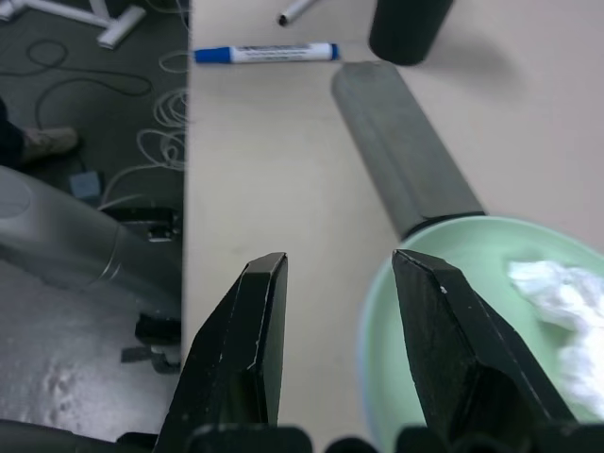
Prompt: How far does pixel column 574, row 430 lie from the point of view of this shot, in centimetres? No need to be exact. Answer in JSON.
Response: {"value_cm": 5}

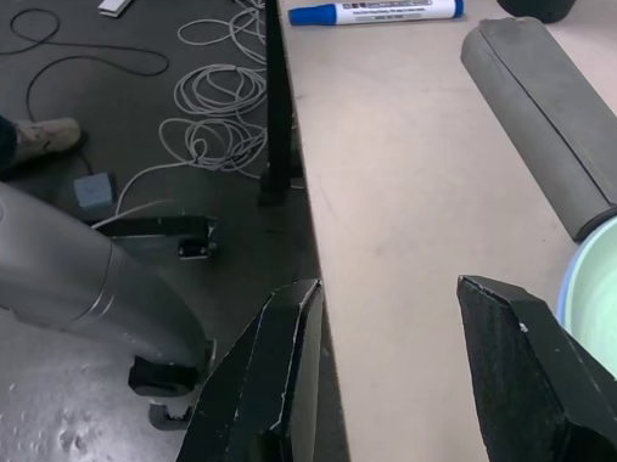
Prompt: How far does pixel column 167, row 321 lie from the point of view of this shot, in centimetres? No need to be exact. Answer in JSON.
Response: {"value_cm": 57}

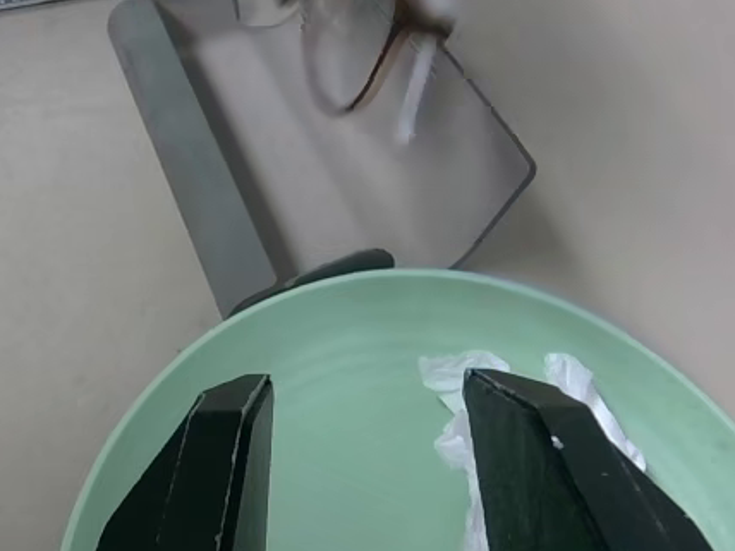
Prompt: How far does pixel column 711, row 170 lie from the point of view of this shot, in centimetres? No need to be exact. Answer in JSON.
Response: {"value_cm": 27}

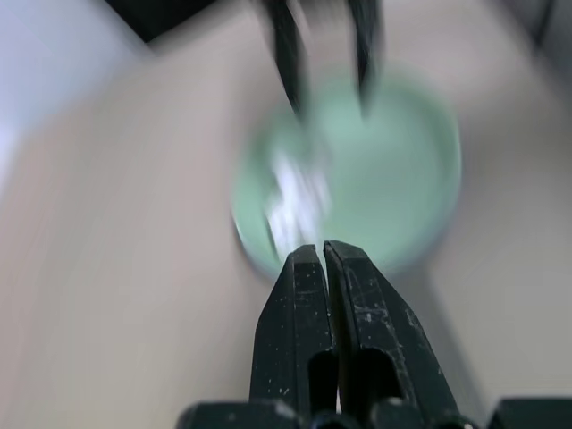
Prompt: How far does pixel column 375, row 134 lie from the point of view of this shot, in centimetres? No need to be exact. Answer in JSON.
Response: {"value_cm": 29}

